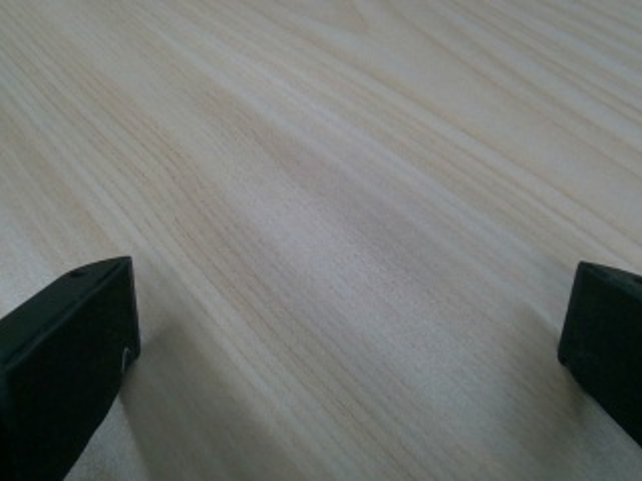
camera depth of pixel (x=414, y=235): 11.1 centimetres
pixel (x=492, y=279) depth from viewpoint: 10.7 centimetres
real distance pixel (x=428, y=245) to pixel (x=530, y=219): 2.9 centimetres
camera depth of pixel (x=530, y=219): 11.5 centimetres
